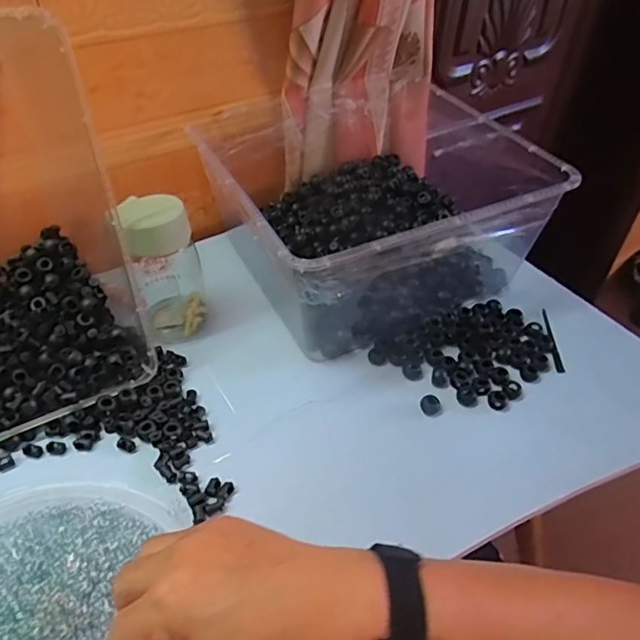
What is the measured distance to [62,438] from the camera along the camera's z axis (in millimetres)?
461

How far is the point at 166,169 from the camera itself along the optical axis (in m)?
0.636

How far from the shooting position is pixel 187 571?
0.277 m

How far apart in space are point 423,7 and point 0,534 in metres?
0.678

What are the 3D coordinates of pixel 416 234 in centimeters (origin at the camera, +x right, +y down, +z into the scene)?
(8.0, -7.1, 45.4)

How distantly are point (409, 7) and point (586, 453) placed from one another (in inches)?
20.42

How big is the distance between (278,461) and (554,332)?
0.323 metres

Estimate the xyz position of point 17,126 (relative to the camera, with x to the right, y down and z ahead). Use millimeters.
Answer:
(-284, -182, 511)

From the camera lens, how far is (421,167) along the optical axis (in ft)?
2.674

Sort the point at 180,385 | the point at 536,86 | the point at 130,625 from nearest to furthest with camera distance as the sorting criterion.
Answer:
the point at 130,625 → the point at 180,385 → the point at 536,86

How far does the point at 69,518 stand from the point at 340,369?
0.266 metres

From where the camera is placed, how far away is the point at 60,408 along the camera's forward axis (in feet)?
1.542

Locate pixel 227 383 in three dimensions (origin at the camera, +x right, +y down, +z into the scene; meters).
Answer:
(-0.088, 0.061, 0.519)

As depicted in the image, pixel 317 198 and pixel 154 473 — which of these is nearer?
pixel 154 473

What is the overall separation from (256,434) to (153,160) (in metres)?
0.340

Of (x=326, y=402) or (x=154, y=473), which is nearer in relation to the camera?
(x=154, y=473)

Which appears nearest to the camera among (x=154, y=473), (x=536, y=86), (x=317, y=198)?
(x=154, y=473)

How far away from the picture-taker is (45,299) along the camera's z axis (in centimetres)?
51.3

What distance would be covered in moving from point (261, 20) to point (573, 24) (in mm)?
1085

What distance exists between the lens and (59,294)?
51.6 centimetres

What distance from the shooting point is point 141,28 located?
20.97 inches

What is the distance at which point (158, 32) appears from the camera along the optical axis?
0.543 meters

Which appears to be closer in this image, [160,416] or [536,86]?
[160,416]
